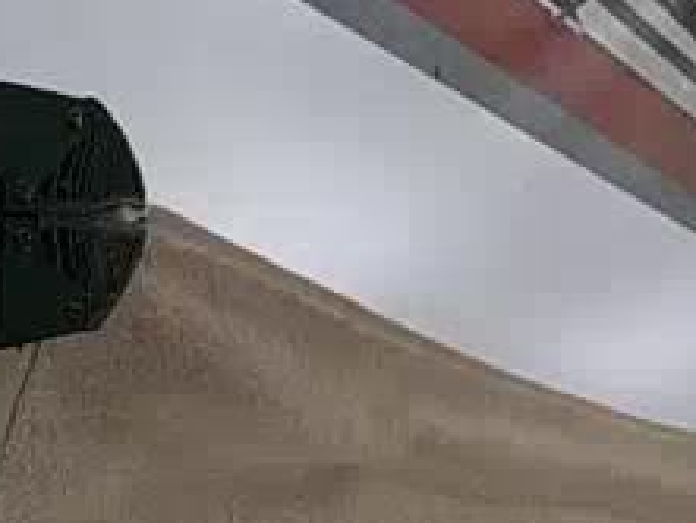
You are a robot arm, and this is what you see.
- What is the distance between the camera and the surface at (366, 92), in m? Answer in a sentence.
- The camera is separated from the surface at (366, 92) by 0.524 m.
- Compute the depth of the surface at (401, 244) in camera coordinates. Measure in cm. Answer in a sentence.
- The surface at (401, 244) appears at a camera distance of 47.9 cm.
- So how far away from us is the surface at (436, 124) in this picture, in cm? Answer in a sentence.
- The estimated depth of the surface at (436, 124) from the camera is 56.8 cm.
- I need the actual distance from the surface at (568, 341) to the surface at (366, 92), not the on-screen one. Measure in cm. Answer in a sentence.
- From the surface at (568, 341) to the surface at (366, 92) it is 25.9 cm.
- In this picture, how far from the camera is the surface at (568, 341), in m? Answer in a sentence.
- The distance from the camera to the surface at (568, 341) is 0.558 m.
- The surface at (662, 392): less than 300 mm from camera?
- no
